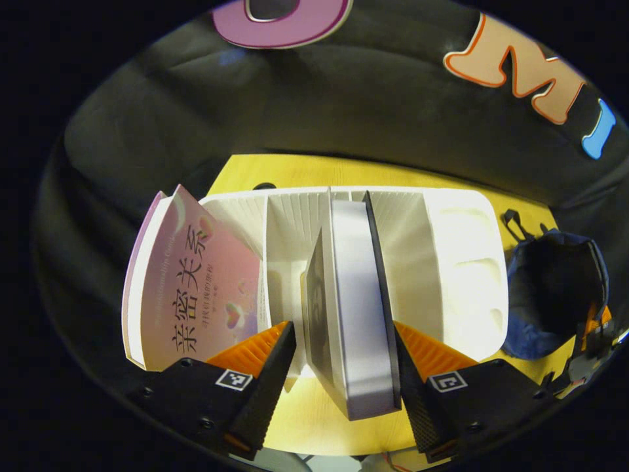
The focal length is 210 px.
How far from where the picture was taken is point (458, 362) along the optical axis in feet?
0.221

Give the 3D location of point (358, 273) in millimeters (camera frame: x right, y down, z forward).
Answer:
(26, 25, 122)

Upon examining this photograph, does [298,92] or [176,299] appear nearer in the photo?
[176,299]

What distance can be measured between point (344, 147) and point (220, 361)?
46.4 cm

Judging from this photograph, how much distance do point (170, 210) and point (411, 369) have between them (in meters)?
0.201

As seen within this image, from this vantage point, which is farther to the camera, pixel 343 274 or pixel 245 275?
pixel 245 275

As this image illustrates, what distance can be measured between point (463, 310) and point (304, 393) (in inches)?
11.14

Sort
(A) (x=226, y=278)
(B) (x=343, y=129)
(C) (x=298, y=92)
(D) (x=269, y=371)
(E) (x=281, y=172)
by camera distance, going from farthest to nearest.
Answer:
1. (E) (x=281, y=172)
2. (B) (x=343, y=129)
3. (C) (x=298, y=92)
4. (A) (x=226, y=278)
5. (D) (x=269, y=371)

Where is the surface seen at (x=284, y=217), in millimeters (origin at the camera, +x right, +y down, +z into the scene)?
(-37, -25, 253)

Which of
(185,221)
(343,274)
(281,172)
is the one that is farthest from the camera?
(281,172)

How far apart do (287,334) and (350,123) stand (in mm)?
392

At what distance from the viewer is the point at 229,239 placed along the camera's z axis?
230mm

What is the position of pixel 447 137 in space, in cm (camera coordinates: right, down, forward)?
(25.5, -22.7, 31.2)

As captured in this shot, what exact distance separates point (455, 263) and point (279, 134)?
1.385 ft

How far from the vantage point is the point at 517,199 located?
1.388 feet

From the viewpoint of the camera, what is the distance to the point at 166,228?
0.134m

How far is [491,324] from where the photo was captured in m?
0.155

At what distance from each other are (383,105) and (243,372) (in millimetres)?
412

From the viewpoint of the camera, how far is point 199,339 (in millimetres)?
140

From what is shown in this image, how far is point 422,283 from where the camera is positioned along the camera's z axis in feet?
0.676

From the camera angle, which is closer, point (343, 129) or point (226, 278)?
point (226, 278)

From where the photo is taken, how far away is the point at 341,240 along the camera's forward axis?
0.133m

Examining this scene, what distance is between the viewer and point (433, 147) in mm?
352
